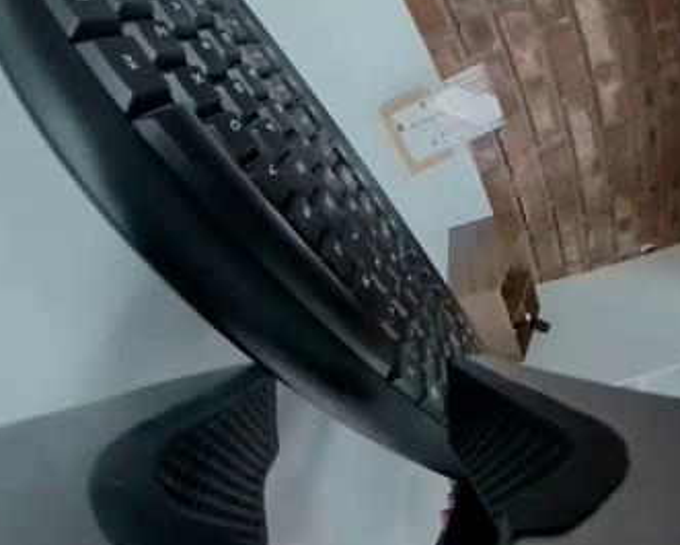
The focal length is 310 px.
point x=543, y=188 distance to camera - 47.8 cm.
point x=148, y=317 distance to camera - 11.5 cm.
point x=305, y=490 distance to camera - 17.5 cm.
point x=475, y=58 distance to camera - 36.5 cm.
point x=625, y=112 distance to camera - 33.7 cm.
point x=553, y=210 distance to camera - 50.3 cm.
